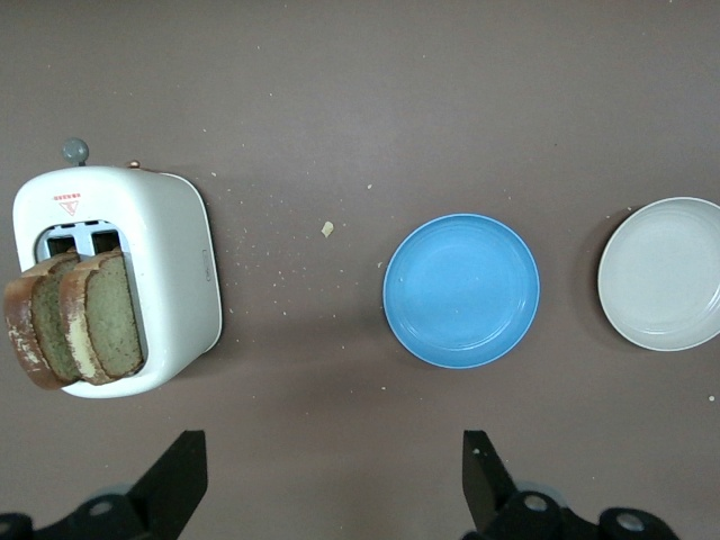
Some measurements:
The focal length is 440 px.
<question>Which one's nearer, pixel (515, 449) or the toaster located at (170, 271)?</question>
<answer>the toaster located at (170, 271)</answer>
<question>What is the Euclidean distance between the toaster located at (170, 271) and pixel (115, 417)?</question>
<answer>29.7 cm</answer>
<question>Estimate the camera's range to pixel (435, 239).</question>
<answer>55.6 cm</answer>
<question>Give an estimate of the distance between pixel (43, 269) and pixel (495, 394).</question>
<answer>53.2 cm</answer>
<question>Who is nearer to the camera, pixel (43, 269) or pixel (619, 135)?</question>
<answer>pixel (43, 269)</answer>
